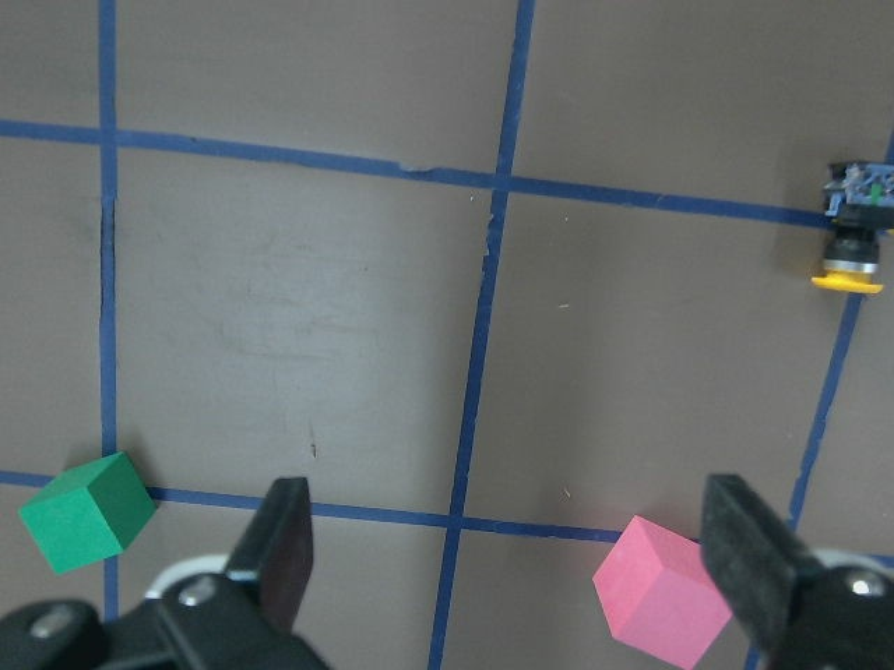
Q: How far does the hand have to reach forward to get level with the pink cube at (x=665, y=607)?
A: 21.6 centimeters
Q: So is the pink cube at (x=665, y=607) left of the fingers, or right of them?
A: Right
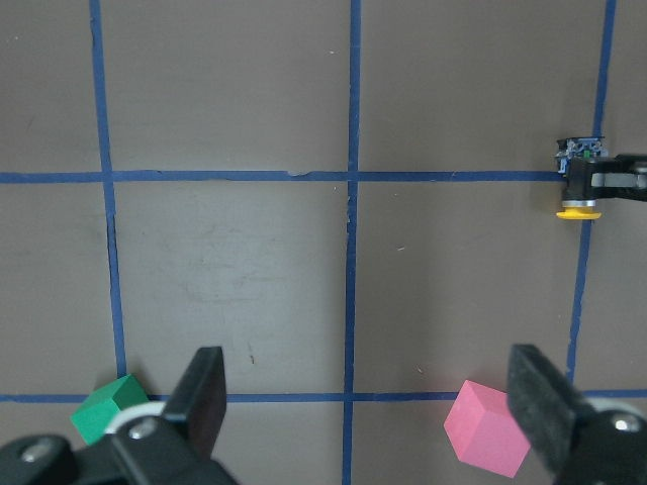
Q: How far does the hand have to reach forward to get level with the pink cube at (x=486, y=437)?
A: 25.6 centimeters
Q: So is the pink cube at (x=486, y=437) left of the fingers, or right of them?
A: Right
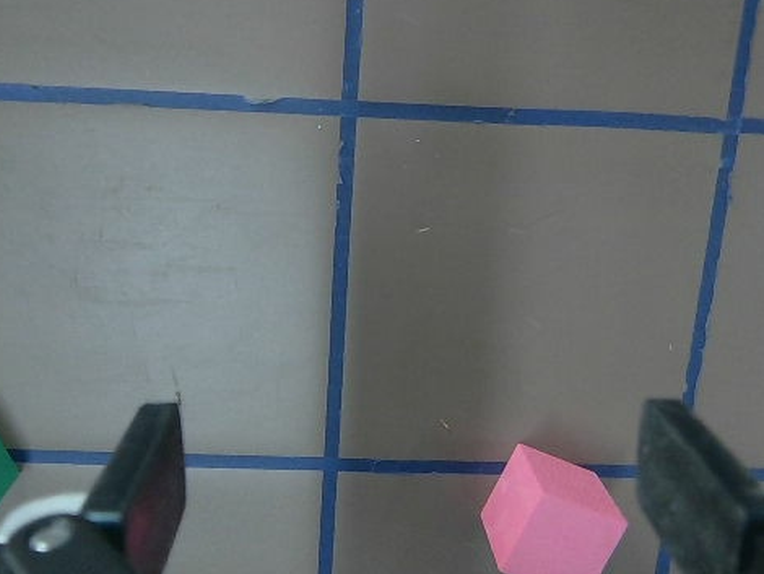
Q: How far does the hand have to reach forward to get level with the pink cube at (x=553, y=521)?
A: 26.3 centimeters
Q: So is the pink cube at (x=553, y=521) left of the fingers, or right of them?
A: Right
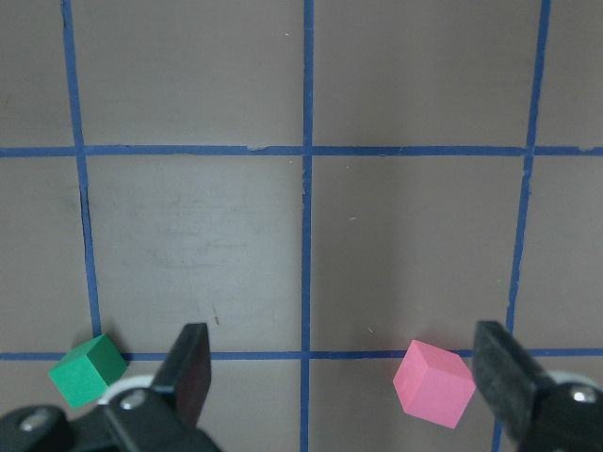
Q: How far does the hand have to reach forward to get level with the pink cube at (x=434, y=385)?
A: 26.7 centimeters
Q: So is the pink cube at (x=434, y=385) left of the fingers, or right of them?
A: Right
